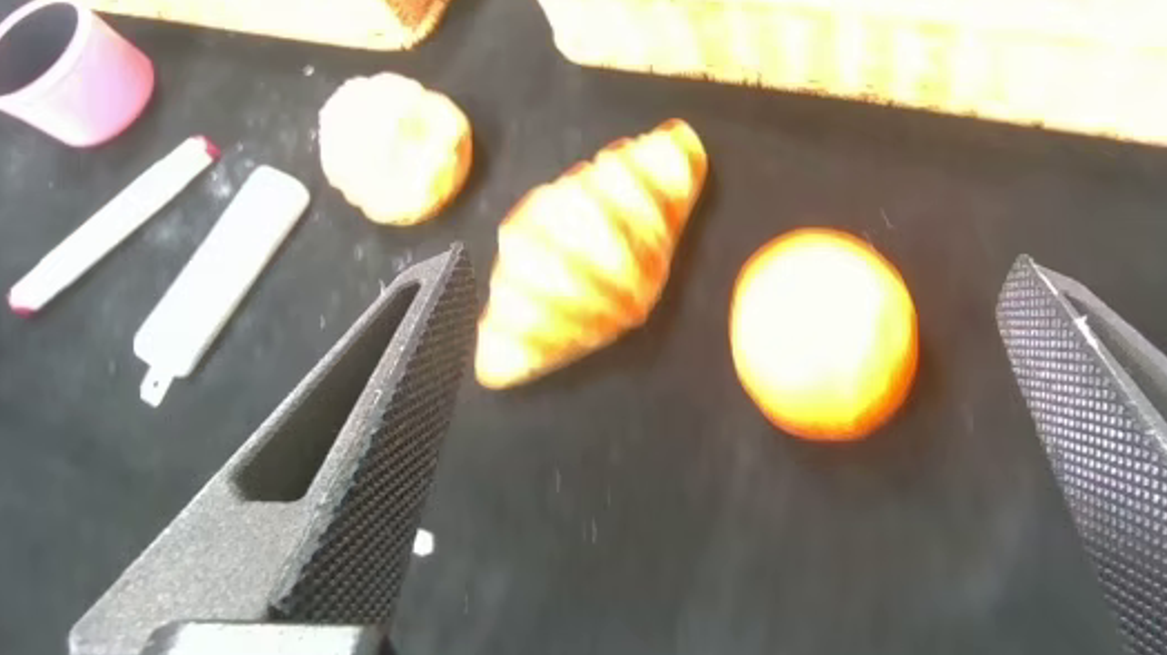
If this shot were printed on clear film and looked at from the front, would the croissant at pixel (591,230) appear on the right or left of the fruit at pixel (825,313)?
left
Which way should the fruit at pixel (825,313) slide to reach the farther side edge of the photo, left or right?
left
